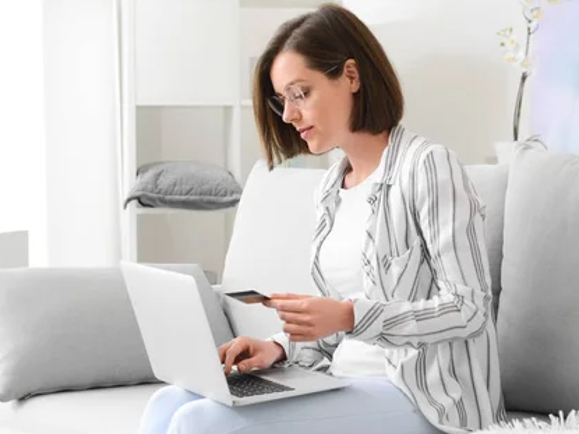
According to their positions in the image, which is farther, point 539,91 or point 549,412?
point 539,91

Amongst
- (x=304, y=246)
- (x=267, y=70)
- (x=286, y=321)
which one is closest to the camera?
(x=286, y=321)

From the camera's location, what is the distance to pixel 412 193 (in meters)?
1.88

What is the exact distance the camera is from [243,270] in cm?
265

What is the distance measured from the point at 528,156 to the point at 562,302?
0.29 metres

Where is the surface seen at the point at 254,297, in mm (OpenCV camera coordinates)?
(-51, 117, 1726)

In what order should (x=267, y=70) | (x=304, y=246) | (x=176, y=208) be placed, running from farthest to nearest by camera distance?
(x=176, y=208) > (x=304, y=246) > (x=267, y=70)

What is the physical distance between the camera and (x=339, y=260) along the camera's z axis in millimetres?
2016

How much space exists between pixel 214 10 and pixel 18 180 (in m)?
0.89

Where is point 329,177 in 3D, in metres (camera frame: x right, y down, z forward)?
(0.07, -0.07, 2.13)

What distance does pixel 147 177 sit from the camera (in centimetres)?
383

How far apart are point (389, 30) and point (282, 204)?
6.19ft

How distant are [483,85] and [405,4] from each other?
44 cm

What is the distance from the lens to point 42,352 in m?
2.39

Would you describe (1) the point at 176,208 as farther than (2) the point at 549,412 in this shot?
Yes

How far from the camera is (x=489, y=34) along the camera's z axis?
4072mm

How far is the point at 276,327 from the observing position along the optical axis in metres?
2.52

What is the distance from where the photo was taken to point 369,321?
69.8 inches

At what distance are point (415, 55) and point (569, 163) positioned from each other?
2.31 metres

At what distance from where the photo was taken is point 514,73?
13.2 ft

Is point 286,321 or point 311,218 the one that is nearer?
point 286,321

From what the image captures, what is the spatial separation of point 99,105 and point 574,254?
2502mm

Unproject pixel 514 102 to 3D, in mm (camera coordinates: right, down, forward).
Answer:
(767, -391, 4032)
